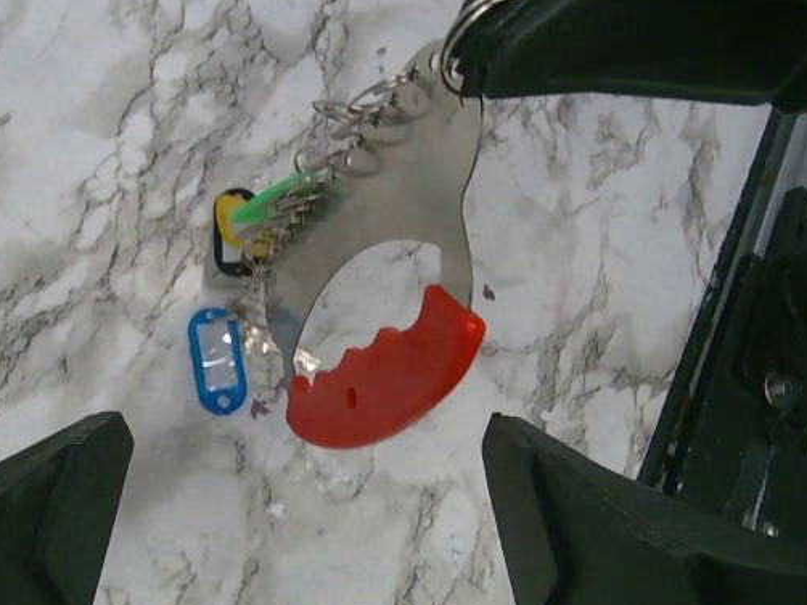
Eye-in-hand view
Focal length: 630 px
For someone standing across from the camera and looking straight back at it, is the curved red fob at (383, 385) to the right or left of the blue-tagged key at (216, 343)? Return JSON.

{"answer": "left"}

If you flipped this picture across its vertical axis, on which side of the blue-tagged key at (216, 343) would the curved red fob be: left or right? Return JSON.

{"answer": "left"}

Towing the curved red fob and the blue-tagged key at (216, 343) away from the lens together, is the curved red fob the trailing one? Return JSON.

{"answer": "yes"}

